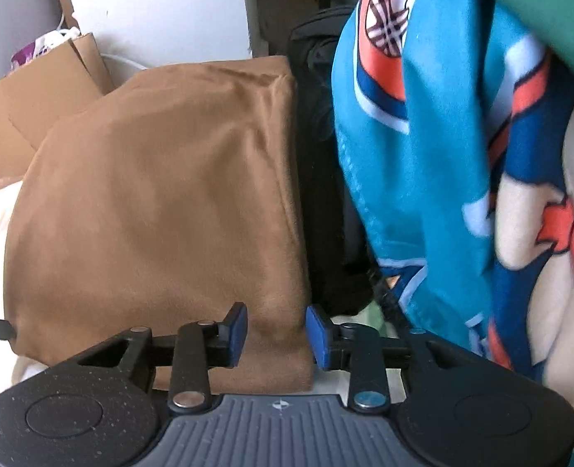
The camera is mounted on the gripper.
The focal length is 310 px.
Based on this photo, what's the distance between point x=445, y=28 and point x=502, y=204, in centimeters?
Around 6.1cm, point to point.
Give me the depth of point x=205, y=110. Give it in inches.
Looks like 10.1in.
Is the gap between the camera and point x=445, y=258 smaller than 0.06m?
No
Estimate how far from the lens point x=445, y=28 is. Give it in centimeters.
Close to 7.6cm.
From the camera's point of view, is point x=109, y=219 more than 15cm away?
Yes
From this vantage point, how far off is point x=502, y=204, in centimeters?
It's about 8.3cm away.
